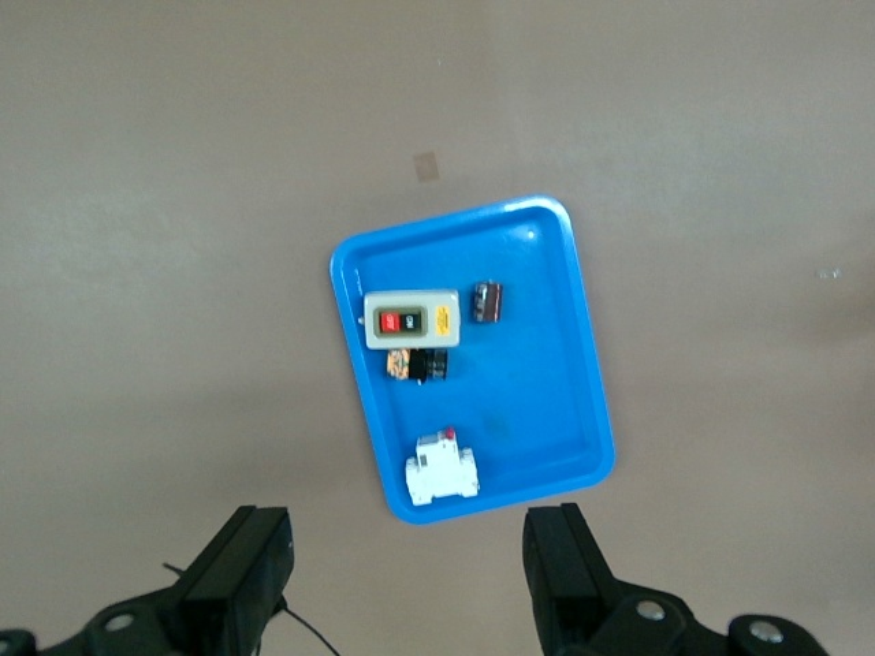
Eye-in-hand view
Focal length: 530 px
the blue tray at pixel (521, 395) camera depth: 62 centimeters.
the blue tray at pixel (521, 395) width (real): 26 centimeters.
